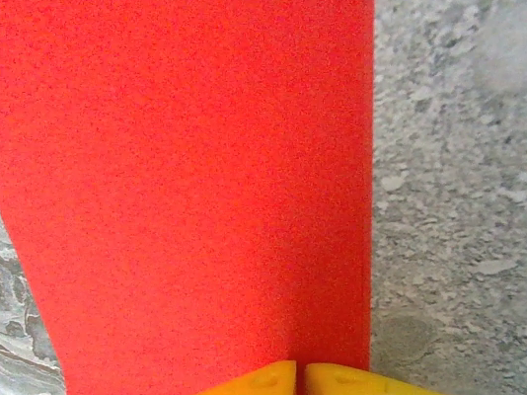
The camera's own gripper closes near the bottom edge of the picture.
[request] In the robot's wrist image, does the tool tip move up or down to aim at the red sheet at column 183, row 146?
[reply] up
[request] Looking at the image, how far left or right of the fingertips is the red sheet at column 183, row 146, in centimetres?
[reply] 2.7 to the left
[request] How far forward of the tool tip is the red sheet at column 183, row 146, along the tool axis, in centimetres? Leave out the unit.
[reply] 0.8
